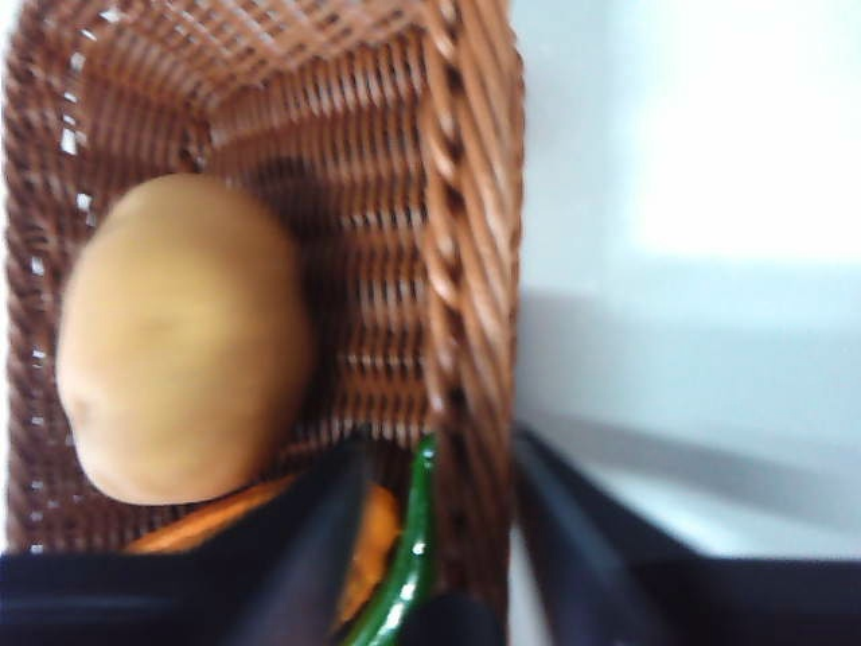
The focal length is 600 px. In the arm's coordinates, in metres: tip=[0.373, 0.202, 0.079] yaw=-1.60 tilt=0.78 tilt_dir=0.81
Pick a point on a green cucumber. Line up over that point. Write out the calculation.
Green cucumber: at (405, 567)
Spot straight below the gripper: (446, 466)
Gap right in the picture ≈ 0.009 m (measured in the arm's xy plane; from this camera angle, the point appears left of the landing spot)
Gap up in the picture ≈ -0.014 m
Picture right, in the arm's axes = (cos(yaw), sin(yaw)) = (cos(-1.60), sin(-1.60)) = (-0.029, -1.000)
Picture up, in the arm's axes = (-sin(yaw), cos(yaw)) = (1.000, -0.029)
Move = gap right * picture right + gap up * picture up = 0.009 * (-0.029, -1.000) + (-0.014) * (1.000, -0.029) = (-0.014, -0.009) m
Goal = tip + move = (0.373, 0.202) + (-0.014, -0.009) = (0.359, 0.193) m
Length of the move = sqrt((-0.014)^2 + (-0.009)^2) = 0.017 m
Already lined up (within 0.02 m)? 0.017 < 0.02, so yes
